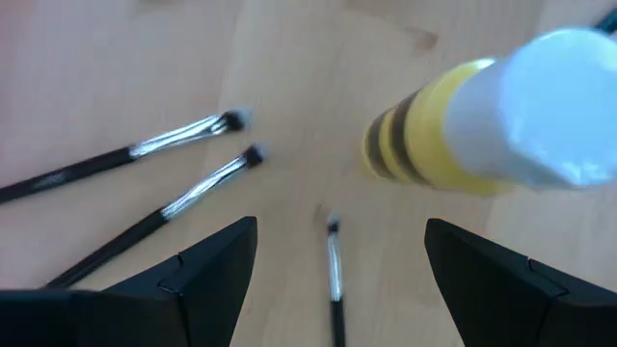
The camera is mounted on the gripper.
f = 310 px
I want to know how far the yellow bottle near x=453, y=145 is from the camera. In millimeters, please. Number only.
73
how far between the yellow bottle near x=453, y=145 and the surface at x=72, y=157
In millimeters, please. Number only.
162
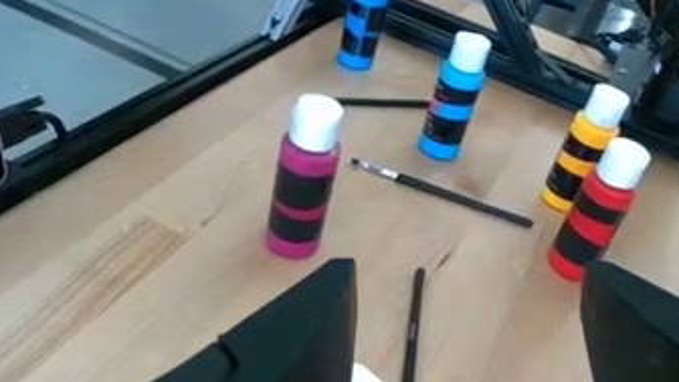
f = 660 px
I want to know how far the surface at x=483, y=354 is from the camera. In millimeters, please. Number only.
371
how far between the surface at x=538, y=378 and the surface at x=55, y=332
In millimeters, please. Number only.
255
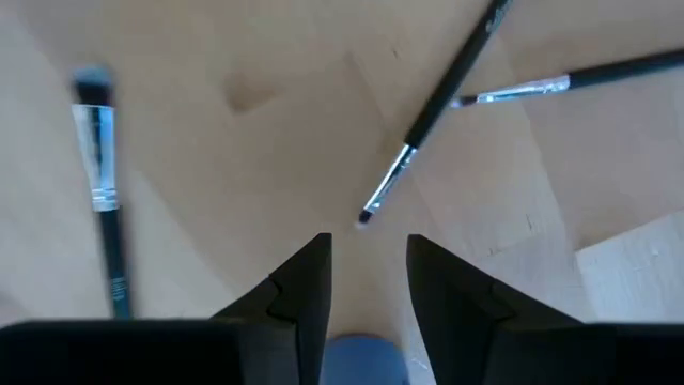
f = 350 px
I want to know how far the paintbrush near x=434, y=112 is from the camera. In millimeters, please. Number only.
124
how far between the paintbrush near x=434, y=112 and the surface at x=351, y=257
In millimeters, please. Number only.
68
